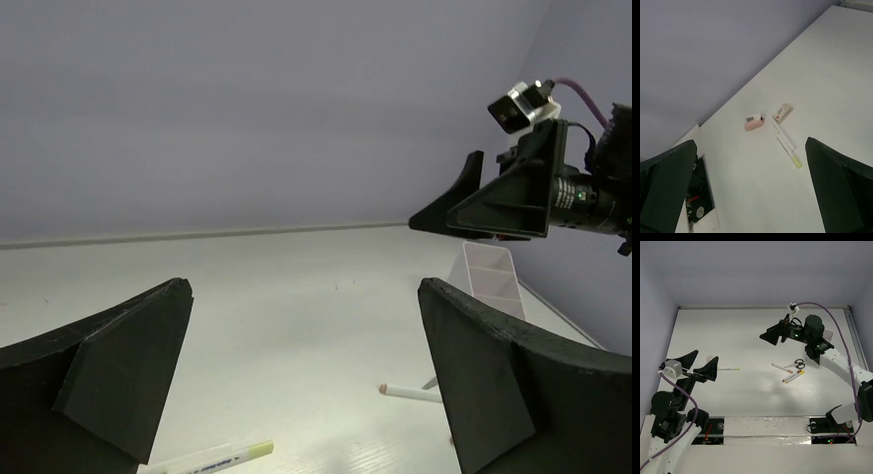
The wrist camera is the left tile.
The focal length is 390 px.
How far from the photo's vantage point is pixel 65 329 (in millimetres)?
95

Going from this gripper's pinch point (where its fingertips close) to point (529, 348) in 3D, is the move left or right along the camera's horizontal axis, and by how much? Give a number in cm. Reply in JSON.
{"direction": "right", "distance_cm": 4.9}

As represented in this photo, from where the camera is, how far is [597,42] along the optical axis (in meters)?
0.77

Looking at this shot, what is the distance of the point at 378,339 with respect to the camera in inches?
25.12

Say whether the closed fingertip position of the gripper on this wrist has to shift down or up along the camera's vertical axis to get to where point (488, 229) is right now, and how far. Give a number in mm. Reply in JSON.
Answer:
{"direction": "up", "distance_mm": 27}

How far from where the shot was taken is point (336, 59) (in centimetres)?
73.2

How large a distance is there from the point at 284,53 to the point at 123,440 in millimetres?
705

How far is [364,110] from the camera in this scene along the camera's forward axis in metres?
0.82

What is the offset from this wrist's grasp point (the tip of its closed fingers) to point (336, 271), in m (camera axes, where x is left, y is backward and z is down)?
(-0.041, -0.629, 0.041)

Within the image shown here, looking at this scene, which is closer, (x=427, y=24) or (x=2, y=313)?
(x=2, y=313)

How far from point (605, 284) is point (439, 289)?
86.1cm

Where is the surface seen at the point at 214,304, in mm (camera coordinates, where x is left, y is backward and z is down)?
(168, -625, 100)

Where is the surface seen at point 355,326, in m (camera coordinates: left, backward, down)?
(-0.061, -0.654, 0.142)

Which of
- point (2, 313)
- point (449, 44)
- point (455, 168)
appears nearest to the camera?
point (2, 313)

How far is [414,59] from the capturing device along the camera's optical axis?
2.611 feet

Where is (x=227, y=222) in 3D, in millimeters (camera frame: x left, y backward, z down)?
(198, -839, -43)

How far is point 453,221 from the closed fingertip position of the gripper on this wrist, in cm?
22.3

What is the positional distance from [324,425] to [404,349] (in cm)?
20.5

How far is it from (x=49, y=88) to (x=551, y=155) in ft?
2.22

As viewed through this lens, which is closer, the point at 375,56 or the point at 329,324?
the point at 329,324

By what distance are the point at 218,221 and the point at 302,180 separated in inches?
7.98

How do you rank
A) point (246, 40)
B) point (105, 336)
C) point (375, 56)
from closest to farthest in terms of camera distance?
1. point (105, 336)
2. point (246, 40)
3. point (375, 56)

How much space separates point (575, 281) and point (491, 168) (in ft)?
1.14

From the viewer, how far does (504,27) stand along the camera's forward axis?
838 mm

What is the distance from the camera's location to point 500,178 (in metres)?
0.33

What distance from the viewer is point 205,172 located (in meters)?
0.76

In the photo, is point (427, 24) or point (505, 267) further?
point (427, 24)
